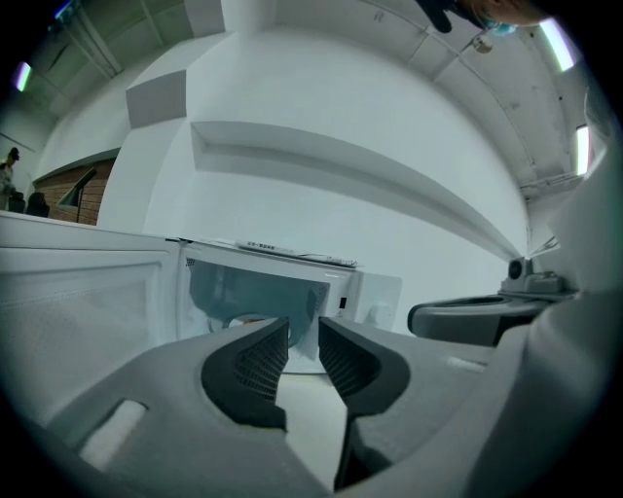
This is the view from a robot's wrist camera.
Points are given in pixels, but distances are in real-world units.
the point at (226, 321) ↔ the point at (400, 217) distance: 866mm
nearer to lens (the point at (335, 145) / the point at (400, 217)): the point at (335, 145)
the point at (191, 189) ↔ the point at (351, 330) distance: 802mm
